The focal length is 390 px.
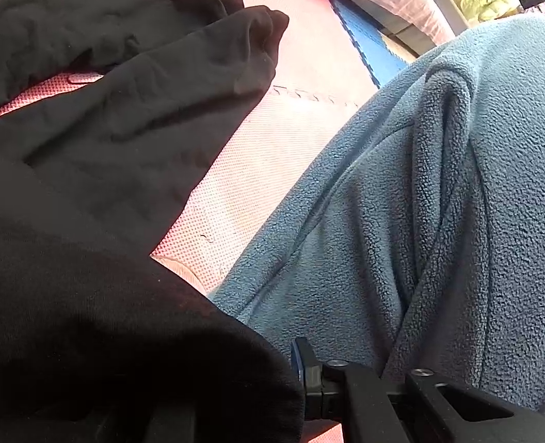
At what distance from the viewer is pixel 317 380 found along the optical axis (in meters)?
0.10

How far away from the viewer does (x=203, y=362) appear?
8.3 cm

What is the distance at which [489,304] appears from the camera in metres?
0.16

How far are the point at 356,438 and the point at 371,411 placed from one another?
1.1 centimetres

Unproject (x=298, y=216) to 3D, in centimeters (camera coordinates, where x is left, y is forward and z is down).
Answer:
(-1.7, 24.7, -0.3)

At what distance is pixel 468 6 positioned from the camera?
234.8 centimetres

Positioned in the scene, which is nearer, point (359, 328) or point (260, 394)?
point (260, 394)

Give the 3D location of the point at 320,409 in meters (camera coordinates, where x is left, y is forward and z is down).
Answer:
(-0.012, 0.093, 0.049)

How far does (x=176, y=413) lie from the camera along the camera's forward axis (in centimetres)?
7.1

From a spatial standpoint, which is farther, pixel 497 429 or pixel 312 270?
pixel 312 270

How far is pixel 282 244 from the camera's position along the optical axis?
0.25 meters

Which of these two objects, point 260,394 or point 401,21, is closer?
point 260,394

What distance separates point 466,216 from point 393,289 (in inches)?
2.24

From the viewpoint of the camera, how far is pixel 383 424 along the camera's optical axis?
0.07 meters

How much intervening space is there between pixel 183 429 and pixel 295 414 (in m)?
0.04

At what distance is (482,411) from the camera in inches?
2.76

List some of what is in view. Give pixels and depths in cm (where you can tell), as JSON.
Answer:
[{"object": "blue fleece trouser leg", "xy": [491, 206], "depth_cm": 17.0}, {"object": "puzzle-edged mat", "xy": [284, 113]}]
